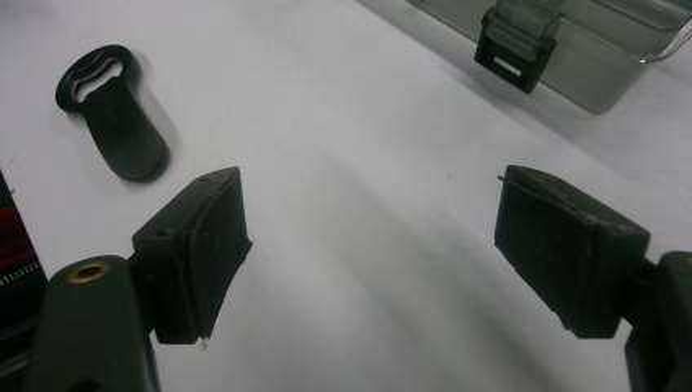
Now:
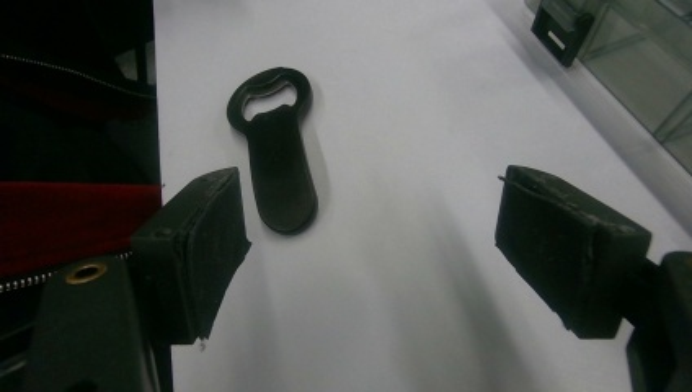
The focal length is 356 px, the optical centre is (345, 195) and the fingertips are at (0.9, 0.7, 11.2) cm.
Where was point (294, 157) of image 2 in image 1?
[133, 116]
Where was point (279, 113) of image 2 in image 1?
[109, 85]
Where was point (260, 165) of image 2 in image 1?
[102, 134]
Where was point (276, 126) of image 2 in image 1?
[108, 96]
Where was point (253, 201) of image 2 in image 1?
[105, 164]
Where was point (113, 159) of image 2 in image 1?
out of view
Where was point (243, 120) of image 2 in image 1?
[77, 102]
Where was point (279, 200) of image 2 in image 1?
[127, 154]
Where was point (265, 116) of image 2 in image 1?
[96, 92]
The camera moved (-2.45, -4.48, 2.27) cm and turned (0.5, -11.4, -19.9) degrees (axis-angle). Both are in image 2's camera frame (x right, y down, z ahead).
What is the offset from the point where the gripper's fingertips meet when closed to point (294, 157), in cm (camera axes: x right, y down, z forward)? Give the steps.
In image 1: (133, 116)
Lens distortion: small
Corrected for the turn = (133, 116) rotated by (-0.5, 11.4, 19.9) degrees = (253, 75)
Parallax in y = 75 − 157 = -82 px
Pixels from centre = 75 − 195 = -120 px
Depth = (focal length × move down − pixels from centre × move ahead) / parallax = (356 × (-4.48) − (-120) × 2.27) / (-82) = (-1594.88 − (-272.4)) / (-82) = -1322.48 / (-82) = 16.1 cm
Right of the camera = (x − centre x) × depth / focal length = (294 − 345) × 16.1 / 356 = -2.3 cm
Down from the camera = (y − centre y) × depth / focal length = (157 − 195) × 16.1 / 356 = -1.7 cm
Offset = (right, down, depth) − fingertips = (-2.3, -1.7, 16.1) − (0.9, 0.7, 11.2) = (-3.2, -2.4, 4.9) cm
If I closed now, would that point be between the fingertips? no
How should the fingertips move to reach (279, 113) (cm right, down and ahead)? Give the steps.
In image 1: (109, 85)
Lens distortion: small
Corrected for the turn = (109, 85) rotated by (-0.5, 11.4, 19.9) degrees = (244, 43)
Parallax in y = 43 − 113 = -70 px
Pixels from centre = 43 − 195 = -152 px
Depth = (focal length × move down − pixels from centre × move ahead) / parallax = (356 × (-4.48) − (-152) × 2.27) / (-70) = (-1594.88 − (-345.04)) / (-70) = -1249.84 / (-70) = 17.9 cm
Right of the camera = (x − centre x) × depth / focal length = (279 − 345) × 17.9 / 356 = -3.3 cm
Down from the camera = (y − centre y) × depth / focal length = (113 − 195) × 17.9 / 356 = -4.1 cm
Offset = (right, down, depth) − fingertips = (-3.3, -4.1, 17.9) − (0.9, 0.7, 11.2) = (-4.2, -4.8, 6.7) cm
If I closed now, would that point be between the fingertips? no
